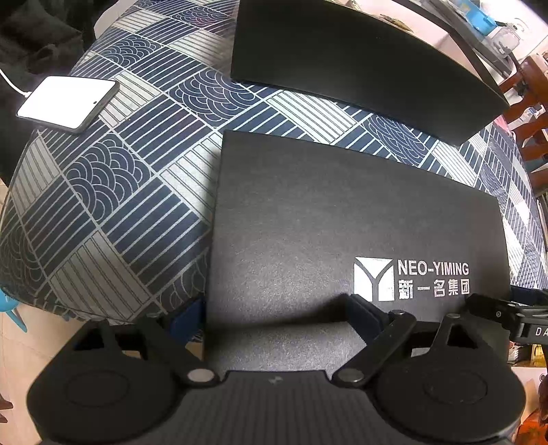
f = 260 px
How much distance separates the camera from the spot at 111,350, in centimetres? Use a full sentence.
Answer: The spot at 111,350 lies at roughly 6.2cm from the camera.
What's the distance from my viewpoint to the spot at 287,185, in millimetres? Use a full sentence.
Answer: The spot at 287,185 sits 162mm from the camera.
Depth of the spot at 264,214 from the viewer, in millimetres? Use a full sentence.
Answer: Along the camera's viewing axis, the spot at 264,214 is 154mm out.
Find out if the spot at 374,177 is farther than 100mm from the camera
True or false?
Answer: true
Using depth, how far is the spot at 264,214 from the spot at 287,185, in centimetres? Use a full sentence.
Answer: Measured point to point, the spot at 264,214 and the spot at 287,185 are 2.5cm apart.
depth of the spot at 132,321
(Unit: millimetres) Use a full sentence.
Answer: The camera is separated from the spot at 132,321 by 162mm.
